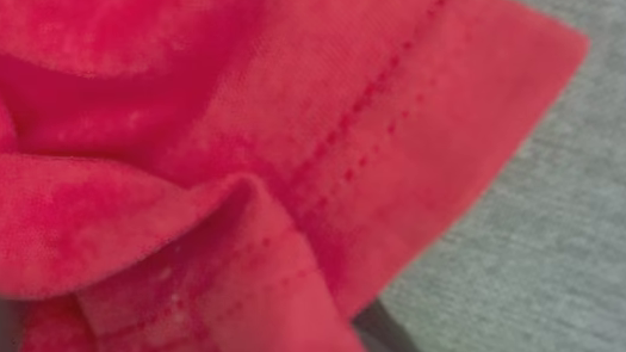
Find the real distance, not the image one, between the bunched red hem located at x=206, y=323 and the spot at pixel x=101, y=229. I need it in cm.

2.0 centimeters

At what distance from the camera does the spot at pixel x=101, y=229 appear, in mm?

79 millimeters

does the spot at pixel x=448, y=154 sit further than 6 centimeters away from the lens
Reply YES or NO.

YES

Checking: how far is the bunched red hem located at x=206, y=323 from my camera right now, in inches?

3.3 inches

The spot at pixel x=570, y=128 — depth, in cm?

10.0 centimeters

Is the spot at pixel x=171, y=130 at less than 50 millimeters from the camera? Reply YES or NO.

NO

